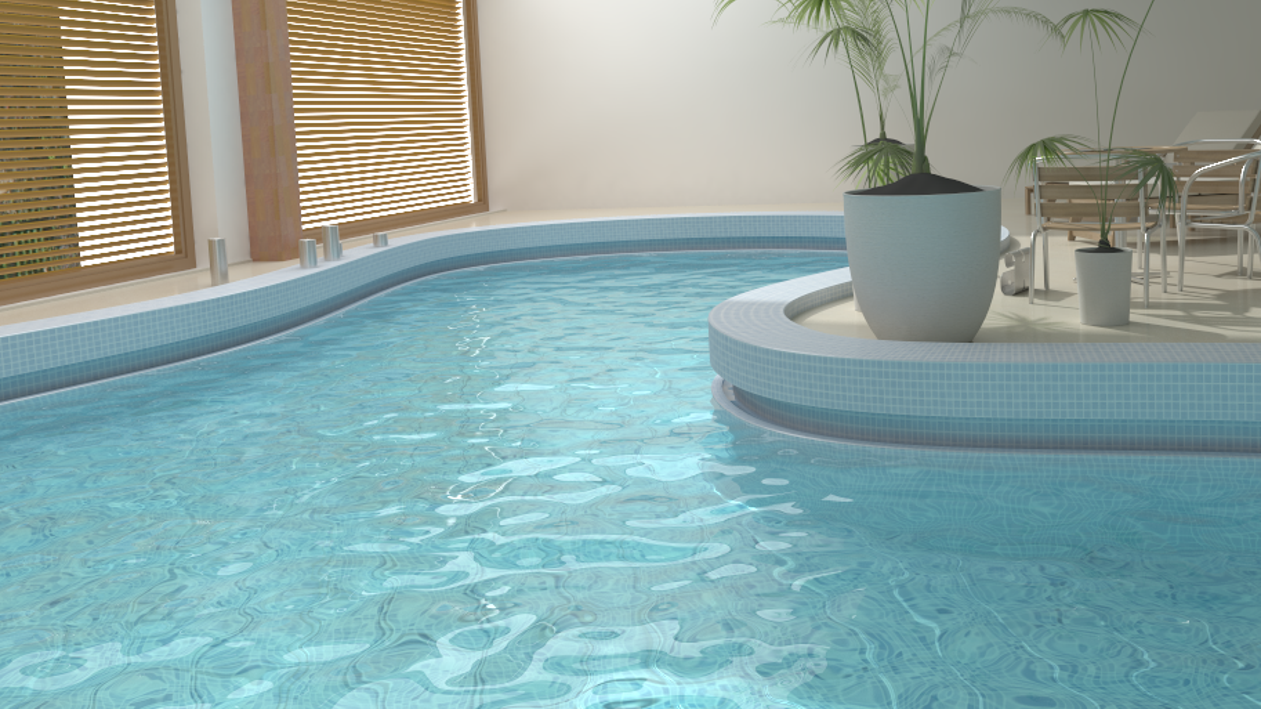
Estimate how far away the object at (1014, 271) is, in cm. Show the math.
Endpoints: (1014, 250), (1013, 295)
Actual span: about 23.7 cm
Span in the image = sqrt((1014 - 1013)^2 + (295 - 250)^2) = 45 px
Focal length: about 1220 px
Depth = focal length * actual span / span in the image = 1220 * 23.7 / 45 = 642.5 cm
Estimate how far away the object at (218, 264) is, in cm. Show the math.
Endpoints: (215, 237), (219, 285)
Actual span: about 33.0 cm
Span in the image = sqrt((219 - 215)^2 + (285 - 237)^2) = 48 px
Depth = focal length * actual span / span in the image = 1220 * 33.0 / 48 = 838.8 cm
